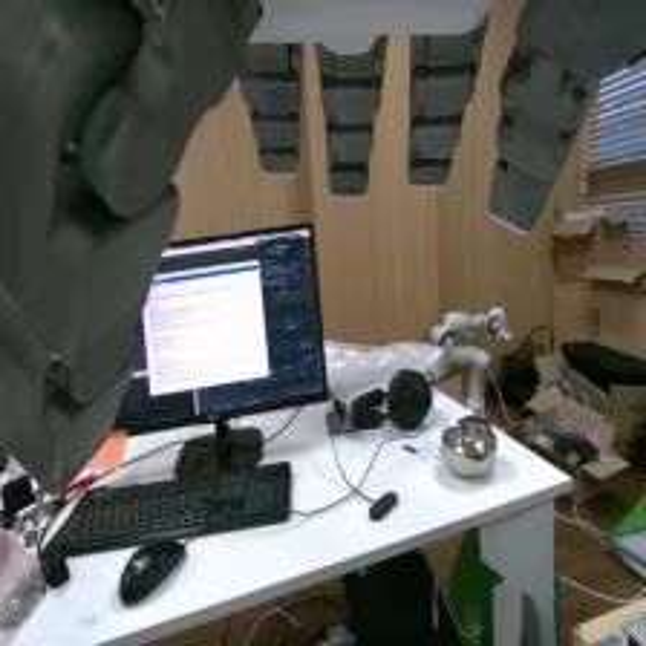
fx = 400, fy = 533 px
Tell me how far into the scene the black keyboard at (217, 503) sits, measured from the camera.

30.5 inches.

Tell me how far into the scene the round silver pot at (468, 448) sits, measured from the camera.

31.0 inches.

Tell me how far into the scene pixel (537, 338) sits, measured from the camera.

126.7 inches.

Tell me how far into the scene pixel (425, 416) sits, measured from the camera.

38.7 inches.

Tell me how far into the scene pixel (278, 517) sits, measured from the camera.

28.6 inches.

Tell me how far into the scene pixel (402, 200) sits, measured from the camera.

103.9 inches.

